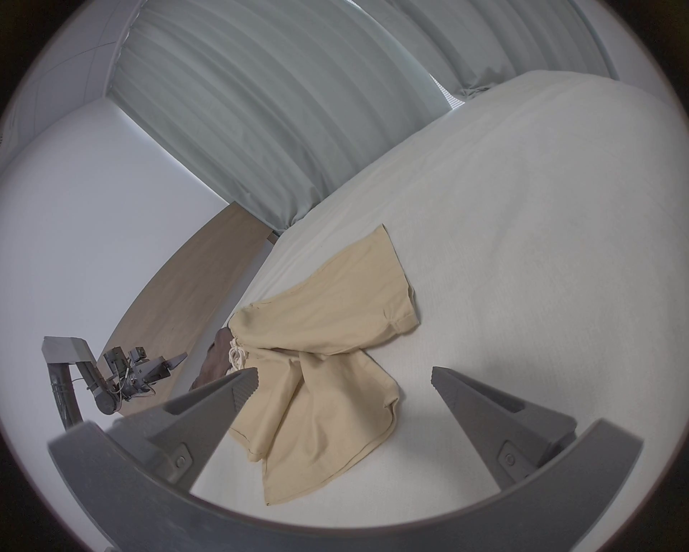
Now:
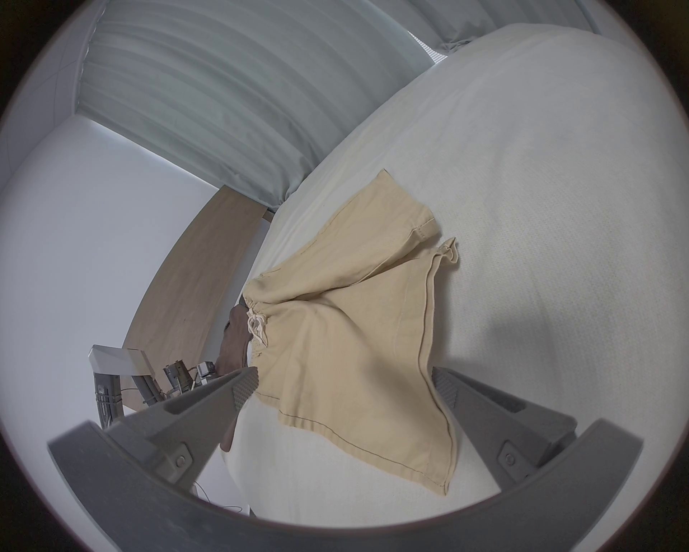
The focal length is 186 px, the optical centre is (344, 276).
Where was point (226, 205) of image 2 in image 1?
[233, 221]
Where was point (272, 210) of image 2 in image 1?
[277, 234]
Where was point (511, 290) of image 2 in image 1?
hidden
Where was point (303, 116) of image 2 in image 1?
[318, 147]
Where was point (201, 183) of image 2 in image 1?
[213, 195]
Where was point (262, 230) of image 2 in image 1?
[264, 252]
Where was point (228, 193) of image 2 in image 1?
[237, 210]
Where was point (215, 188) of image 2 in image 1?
[226, 202]
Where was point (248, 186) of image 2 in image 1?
[257, 206]
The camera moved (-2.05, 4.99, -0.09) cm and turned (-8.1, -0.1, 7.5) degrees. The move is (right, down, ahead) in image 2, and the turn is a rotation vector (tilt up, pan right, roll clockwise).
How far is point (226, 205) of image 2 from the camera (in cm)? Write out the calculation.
Match in image 1: (233, 221)
Lens distortion: too large to triangulate
Depth ~ 112.6 cm
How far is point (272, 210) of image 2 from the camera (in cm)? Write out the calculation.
Match in image 1: (277, 234)
Lens distortion: small
Corrected for the turn = (277, 234) rotated by (8.1, 0.1, -7.5) degrees = (268, 215)
Disparity in y = 215 - 210 = 5 px, too small to triangulate
Depth ~ 137.0 cm
